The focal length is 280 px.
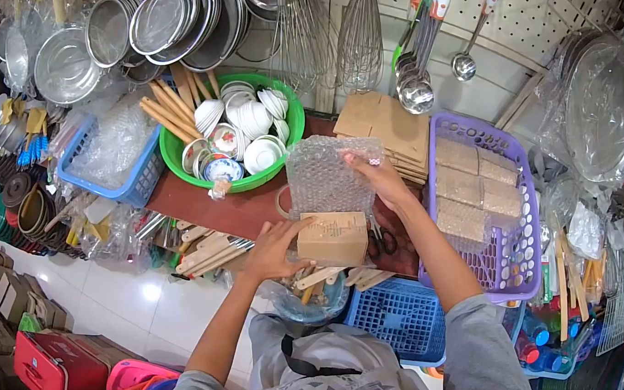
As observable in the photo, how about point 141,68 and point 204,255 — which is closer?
point 141,68

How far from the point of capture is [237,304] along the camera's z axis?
0.438 metres

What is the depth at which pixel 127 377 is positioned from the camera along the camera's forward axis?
85.4cm

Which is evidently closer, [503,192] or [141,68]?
[141,68]

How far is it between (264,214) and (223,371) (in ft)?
1.338

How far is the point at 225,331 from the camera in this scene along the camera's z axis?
39.5 cm

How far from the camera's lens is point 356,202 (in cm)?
55.9

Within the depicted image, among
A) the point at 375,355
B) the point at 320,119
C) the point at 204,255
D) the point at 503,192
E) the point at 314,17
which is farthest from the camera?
the point at 204,255

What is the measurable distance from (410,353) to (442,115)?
0.897 meters

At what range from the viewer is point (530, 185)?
574mm

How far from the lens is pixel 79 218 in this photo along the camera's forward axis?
893 mm

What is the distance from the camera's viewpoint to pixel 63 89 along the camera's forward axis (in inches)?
17.26

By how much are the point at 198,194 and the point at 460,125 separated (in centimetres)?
73.4

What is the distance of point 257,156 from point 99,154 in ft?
1.396

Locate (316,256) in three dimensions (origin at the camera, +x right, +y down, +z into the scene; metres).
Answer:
(0.010, 0.121, 0.544)

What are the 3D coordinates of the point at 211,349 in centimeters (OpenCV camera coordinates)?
(-14.9, 23.9, 36.5)

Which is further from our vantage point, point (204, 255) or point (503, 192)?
point (204, 255)

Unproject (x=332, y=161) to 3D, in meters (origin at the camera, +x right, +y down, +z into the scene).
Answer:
(0.035, -0.058, 0.483)

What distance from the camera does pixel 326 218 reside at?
559mm

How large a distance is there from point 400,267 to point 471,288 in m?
0.240

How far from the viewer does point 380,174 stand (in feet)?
1.529

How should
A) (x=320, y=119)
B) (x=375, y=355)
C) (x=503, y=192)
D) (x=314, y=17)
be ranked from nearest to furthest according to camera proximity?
(x=375, y=355), (x=314, y=17), (x=503, y=192), (x=320, y=119)

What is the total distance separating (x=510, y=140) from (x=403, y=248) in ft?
1.517
